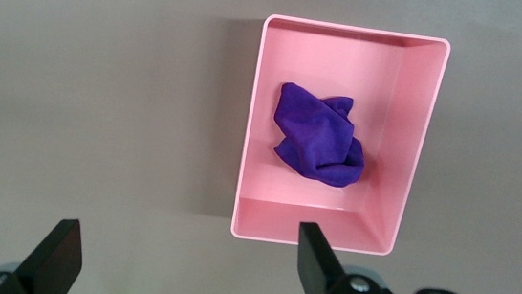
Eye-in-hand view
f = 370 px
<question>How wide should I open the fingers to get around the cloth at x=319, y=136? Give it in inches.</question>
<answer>Probably around 5.5 inches.</answer>
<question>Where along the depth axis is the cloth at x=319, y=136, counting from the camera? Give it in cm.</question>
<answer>Close to 56.1 centimeters.</answer>
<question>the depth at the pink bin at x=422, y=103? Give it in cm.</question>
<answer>I'd say 50.5 centimeters.</answer>
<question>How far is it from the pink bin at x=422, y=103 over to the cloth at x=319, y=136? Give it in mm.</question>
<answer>My estimate is 147 millimeters.</answer>
